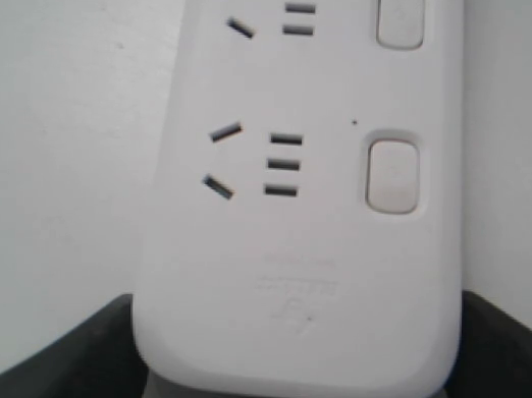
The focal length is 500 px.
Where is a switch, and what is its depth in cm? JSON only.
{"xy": [391, 192], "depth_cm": 11.4}
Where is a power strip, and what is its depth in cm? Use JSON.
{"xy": [301, 266], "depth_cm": 10.8}
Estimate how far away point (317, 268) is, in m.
0.107
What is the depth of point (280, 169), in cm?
11.7
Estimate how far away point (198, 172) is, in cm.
11.7
